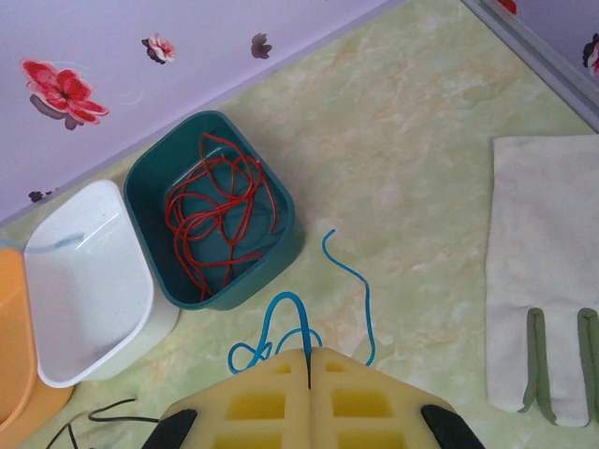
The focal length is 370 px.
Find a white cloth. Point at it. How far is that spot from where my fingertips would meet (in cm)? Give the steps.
Where the fingertips would meet: pixel (308, 367), depth ≈ 9.3 cm
White cloth: pixel (543, 271), depth ≈ 30.8 cm
Ahead = object depth - fingertip depth = 30.8 - 9.3 = 21.5 cm
Right of the fingertips ≈ 20.4 cm
Down from the fingertips ≈ 0.3 cm
Total distance = √(ahead² + right² + down²) = √(21.5² + 20.4² + 0.3²) = 29.6 cm
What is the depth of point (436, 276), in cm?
34.7
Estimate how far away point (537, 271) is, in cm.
30.9
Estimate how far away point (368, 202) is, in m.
0.405
